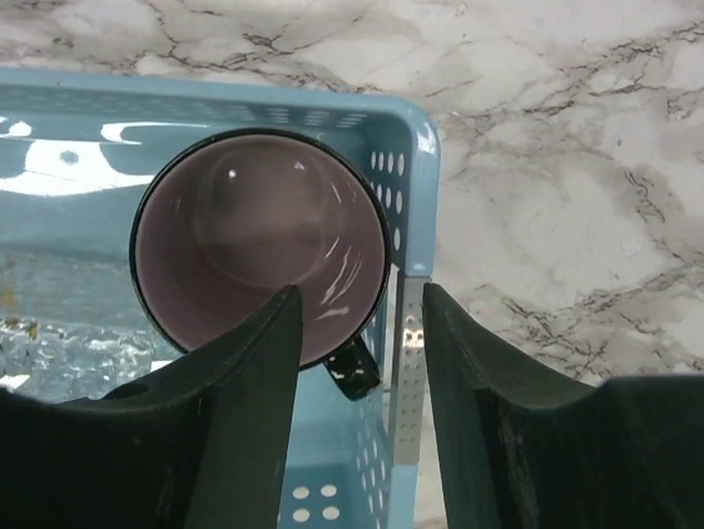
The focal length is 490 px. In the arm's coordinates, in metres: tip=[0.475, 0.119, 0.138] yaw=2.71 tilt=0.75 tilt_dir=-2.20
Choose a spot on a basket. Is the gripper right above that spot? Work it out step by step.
Basket: pixel (74, 143)
Going straight down, the gripper lands at: (347, 270)
Gap right in the image ≈ -0.122 m
Gap up in the image ≈ 0.052 m
Image right, in the arm's axes = (cos(yaw), sin(yaw)) = (cos(2.71), sin(2.71)) = (-0.908, 0.418)
Image up, in the arm's axes = (-sin(yaw), cos(yaw)) = (-0.418, -0.908)
Move = gap right × image right + gap up × image up = -0.122 × (-0.908, 0.418) + 0.052 × (-0.418, -0.908) = (0.089, -0.098) m
Target = tip + move = (0.475, 0.119) + (0.089, -0.098) = (0.564, 0.021) m
Length of the move = √(0.089² + (-0.098)²) = 0.132 m
Lined up (within 0.02 m)? 0.132 ≥ 0.02, so no
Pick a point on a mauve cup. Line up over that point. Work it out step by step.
Mauve cup: pixel (258, 209)
Going straight down, the gripper lands at: (347, 270)
Gap right in the image ≈ -0.037 m
Gap up in the image ≈ 0.017 m
Image right, in the arm's axes = (cos(yaw), sin(yaw)) = (cos(2.71), sin(2.71)) = (-0.908, 0.418)
Image up, in the arm's axes = (-sin(yaw), cos(yaw)) = (-0.418, -0.908)
Move = gap right × image right + gap up × image up = -0.037 × (-0.908, 0.418) + 0.017 × (-0.418, -0.908) = (0.026, -0.031) m
Target = tip + move = (0.475, 0.119) + (0.026, -0.031) = (0.501, 0.088) m
Length of the move = √(0.026² + (-0.031)²) = 0.040 m
Lined up before moving (within 0.02 m)? 0.040 ≥ 0.02, so no
